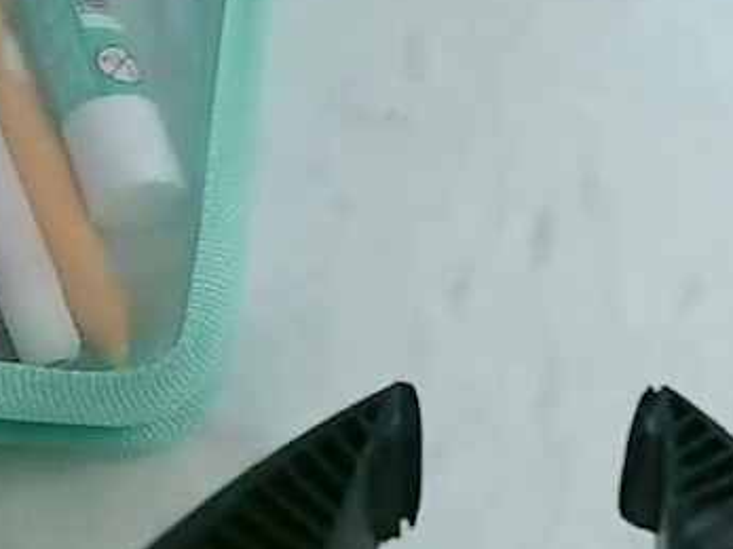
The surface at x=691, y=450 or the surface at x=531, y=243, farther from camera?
the surface at x=531, y=243
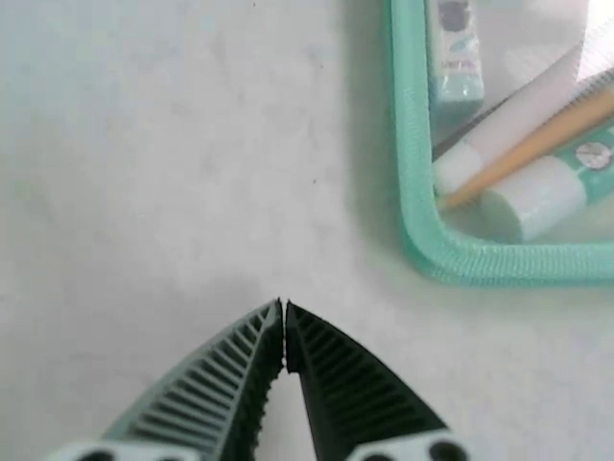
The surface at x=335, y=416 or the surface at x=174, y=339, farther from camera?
the surface at x=174, y=339
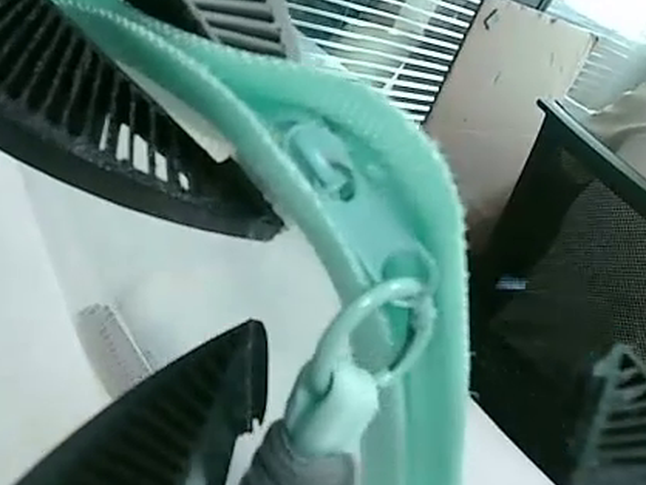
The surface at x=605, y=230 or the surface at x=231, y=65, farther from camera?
the surface at x=605, y=230
